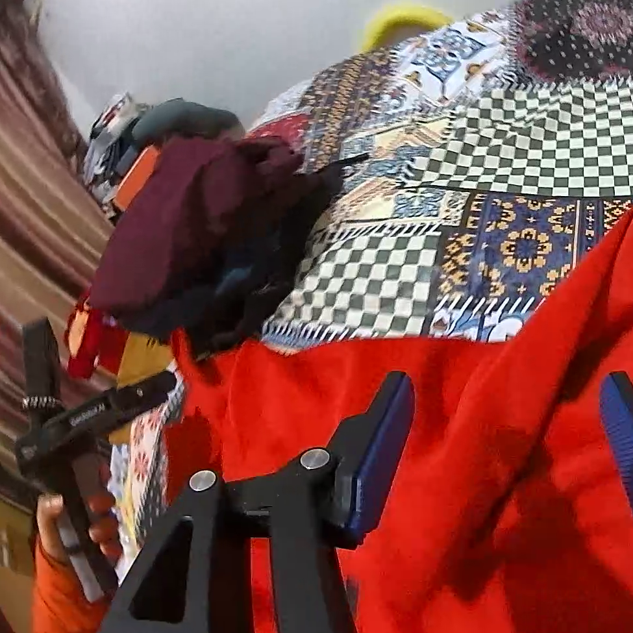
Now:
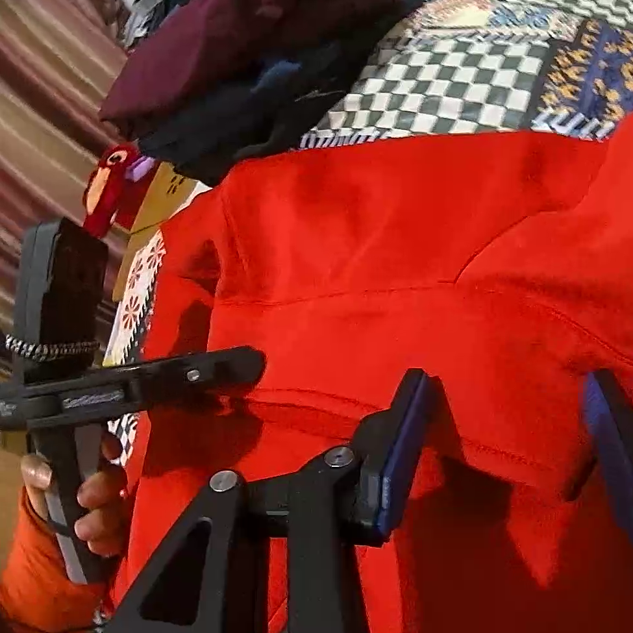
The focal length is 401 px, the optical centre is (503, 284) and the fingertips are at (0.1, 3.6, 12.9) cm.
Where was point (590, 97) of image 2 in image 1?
[476, 280]
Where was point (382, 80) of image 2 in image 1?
[317, 278]
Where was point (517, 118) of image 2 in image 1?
[422, 308]
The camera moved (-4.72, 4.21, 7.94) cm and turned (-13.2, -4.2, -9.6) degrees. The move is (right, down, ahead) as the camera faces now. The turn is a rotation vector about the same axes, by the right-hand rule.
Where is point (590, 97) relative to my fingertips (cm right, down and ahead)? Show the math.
In image 1: (476, 280)
Lens distortion: too large to triangulate
Estimated depth ≈ 23.6 cm
Right of the camera ≈ 5.6 cm
Down from the camera ≈ -12.1 cm
Offset = (right, down, depth) − fingertips = (5.6, -12.1, 23.6) − (0.1, 3.6, 12.9) = (5.5, -15.7, 10.7) cm
If I closed now, would that point be between the fingertips? no
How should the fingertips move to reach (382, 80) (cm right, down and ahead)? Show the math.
In image 1: (317, 278)
Lens distortion: too large to triangulate
Estimated depth ≈ 27.3 cm
Right of the camera ≈ -9.4 cm
Down from the camera ≈ -15.8 cm
Offset = (right, down, depth) − fingertips = (-9.4, -15.8, 27.3) − (0.1, 3.6, 12.9) = (-9.5, -19.4, 14.4) cm
If I closed now, would that point be between the fingertips? no
